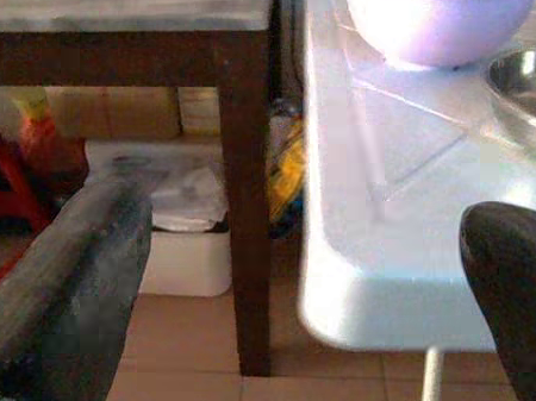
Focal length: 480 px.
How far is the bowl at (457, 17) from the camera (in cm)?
33.7
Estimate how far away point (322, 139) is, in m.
0.281
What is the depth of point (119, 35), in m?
0.553
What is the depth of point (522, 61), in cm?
30.6
